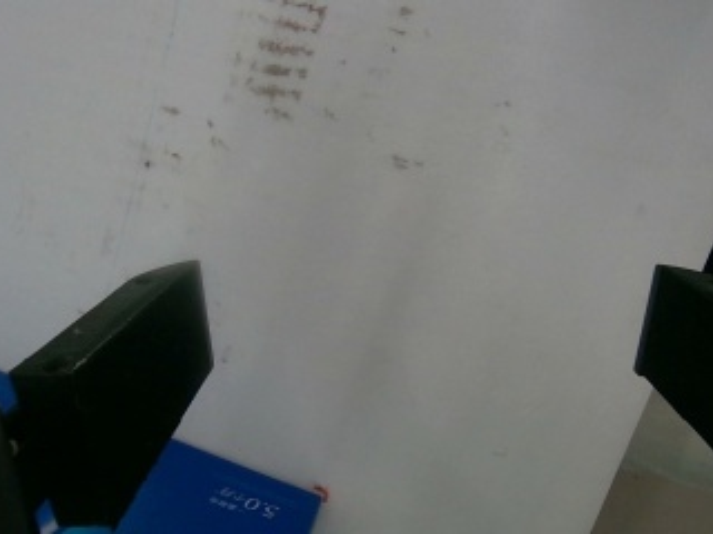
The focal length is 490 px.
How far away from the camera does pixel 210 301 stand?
269mm

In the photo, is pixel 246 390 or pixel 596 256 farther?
pixel 246 390

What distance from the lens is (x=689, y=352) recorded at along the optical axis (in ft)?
0.262

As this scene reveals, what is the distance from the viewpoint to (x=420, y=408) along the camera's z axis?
260 millimetres

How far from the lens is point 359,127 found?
25.0cm

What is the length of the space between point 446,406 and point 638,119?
0.176 meters

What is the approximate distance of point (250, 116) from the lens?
25.7cm

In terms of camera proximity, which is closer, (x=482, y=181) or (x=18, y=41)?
(x=482, y=181)

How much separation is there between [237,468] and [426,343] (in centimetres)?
12.7

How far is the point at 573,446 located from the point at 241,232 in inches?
8.32

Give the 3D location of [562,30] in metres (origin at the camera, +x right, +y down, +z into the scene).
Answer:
(0.101, -0.117, 0.233)

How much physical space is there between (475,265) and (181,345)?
0.612ft

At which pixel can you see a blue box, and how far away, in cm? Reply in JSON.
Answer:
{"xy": [226, 501], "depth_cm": 24.6}

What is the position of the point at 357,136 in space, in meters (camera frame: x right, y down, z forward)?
(0.001, -0.067, 0.251)

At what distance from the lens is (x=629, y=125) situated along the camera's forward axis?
0.766 ft

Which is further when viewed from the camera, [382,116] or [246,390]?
[246,390]

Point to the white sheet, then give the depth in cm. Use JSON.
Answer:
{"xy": [404, 223], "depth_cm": 25.2}

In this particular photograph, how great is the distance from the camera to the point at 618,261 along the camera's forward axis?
24.0 centimetres

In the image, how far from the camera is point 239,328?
0.269 meters
